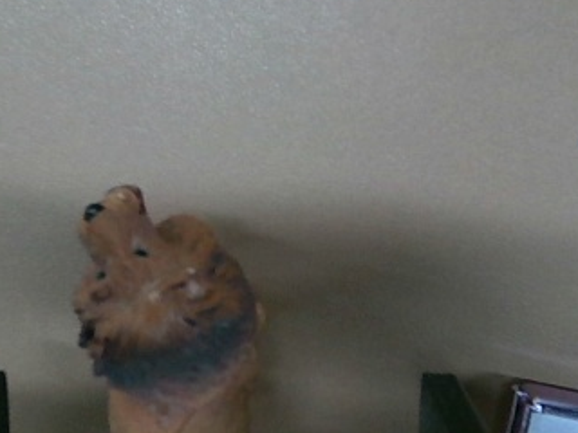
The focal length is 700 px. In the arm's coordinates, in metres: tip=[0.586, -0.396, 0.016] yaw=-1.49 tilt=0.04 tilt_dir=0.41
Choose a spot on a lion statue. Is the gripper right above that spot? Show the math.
Lion statue: pixel (168, 377)
Spot straight below the gripper: (216, 389)
Error right in the image ≈ -0.008 m
Error up in the image ≈ 0.014 m
Image right, in the arm's axes = (cos(yaw), sin(yaw)) = (cos(-1.49), sin(-1.49)) = (0.081, -0.997)
Image up, in the arm's axes = (-sin(yaw), cos(yaw)) = (0.997, 0.081)
Move = error right × image right + error up × image up = -0.008 × (0.081, -0.997) + 0.014 × (0.997, 0.081) = (0.013, 0.009) m
New position = tip + move = (0.586, -0.396) + (0.013, 0.009) = (0.599, -0.387) m
Length of the move = √(0.013² + 0.009²) = 0.016 m
Lined up (within 0.02 m)? 0.016 < 0.02, so yes
